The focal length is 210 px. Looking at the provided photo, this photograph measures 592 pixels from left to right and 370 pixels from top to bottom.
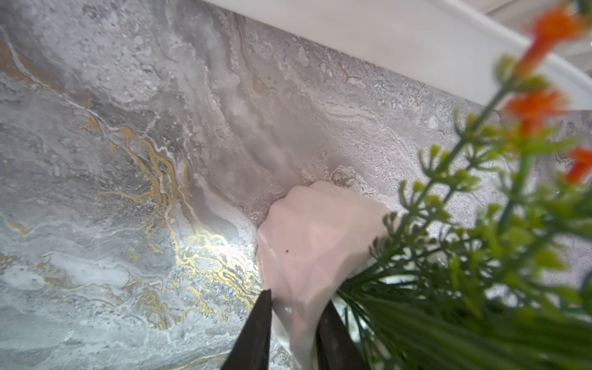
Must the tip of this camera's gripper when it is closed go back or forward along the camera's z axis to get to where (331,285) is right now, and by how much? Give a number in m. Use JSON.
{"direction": "back", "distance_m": 0.018}

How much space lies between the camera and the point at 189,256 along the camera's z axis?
5.36 inches

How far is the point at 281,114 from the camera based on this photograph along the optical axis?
137 millimetres

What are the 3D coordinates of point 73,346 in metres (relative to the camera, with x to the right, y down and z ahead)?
(-0.133, 0.093, 0.125)

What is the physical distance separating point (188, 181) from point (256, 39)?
90mm

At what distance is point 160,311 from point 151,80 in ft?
0.442

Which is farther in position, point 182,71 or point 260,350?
point 182,71

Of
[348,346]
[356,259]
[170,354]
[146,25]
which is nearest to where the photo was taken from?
[348,346]

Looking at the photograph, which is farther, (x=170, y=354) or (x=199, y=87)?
(x=170, y=354)

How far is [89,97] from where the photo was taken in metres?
0.106

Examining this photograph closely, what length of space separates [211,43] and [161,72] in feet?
0.102

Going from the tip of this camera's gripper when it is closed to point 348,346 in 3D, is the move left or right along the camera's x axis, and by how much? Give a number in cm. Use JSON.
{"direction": "right", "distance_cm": 1.7}

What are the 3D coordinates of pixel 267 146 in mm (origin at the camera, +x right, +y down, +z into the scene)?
(-18, -22, 138)

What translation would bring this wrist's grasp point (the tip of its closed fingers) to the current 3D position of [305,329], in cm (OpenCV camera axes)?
(0.4, 0.1, -1.9)

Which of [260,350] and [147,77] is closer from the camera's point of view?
[260,350]

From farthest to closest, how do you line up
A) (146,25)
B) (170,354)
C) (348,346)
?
(170,354) > (146,25) > (348,346)

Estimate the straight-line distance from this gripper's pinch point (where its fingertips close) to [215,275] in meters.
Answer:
0.074

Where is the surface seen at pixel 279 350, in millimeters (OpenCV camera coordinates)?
(-12, 132, 174)

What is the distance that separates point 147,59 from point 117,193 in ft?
0.232

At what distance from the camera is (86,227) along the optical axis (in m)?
0.116

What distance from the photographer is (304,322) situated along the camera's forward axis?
0.077 metres

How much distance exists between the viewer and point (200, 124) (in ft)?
0.405

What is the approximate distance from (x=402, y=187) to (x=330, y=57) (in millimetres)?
113

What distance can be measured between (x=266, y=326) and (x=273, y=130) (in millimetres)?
102

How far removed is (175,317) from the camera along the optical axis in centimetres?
14.1

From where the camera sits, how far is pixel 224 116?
0.415 feet

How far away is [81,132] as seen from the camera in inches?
4.22
